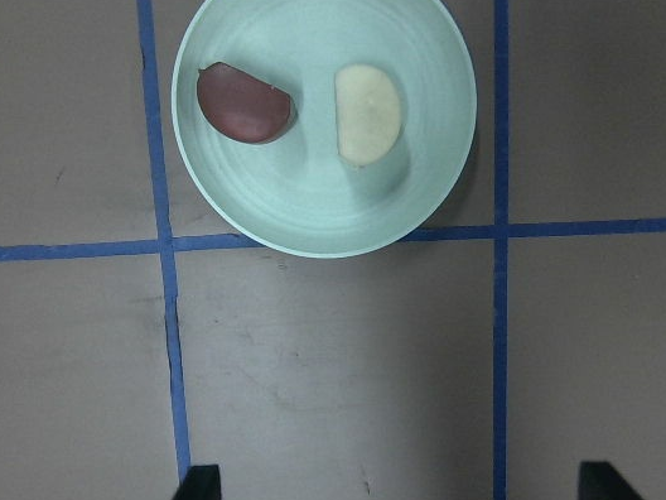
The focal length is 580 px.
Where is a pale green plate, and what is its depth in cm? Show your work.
Position in the image: (286, 22)
Edges: (172, 109), (474, 109)
Size in the image = 474 - 172 = 302 px
Physical size ≈ 19.9 cm
Distance = focal length * physical size / size in the image = 580 * 19.9 / 302 = 38.2 cm
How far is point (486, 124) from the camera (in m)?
0.412
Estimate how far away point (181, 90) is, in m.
0.383
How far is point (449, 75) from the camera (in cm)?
39.1
